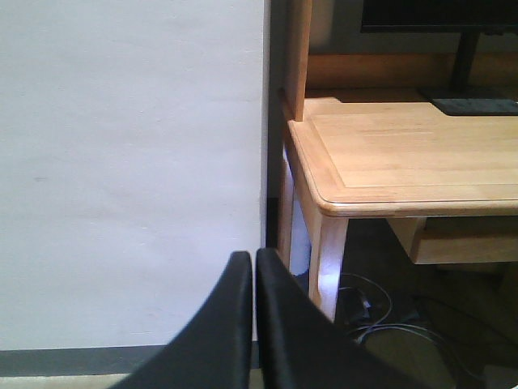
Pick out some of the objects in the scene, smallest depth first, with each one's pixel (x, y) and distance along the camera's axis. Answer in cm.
black computer monitor: [469, 18], 72.0 cm
black cable: [460, 343], 110.2 cm
black power adapter: [354, 305], 132.9 cm

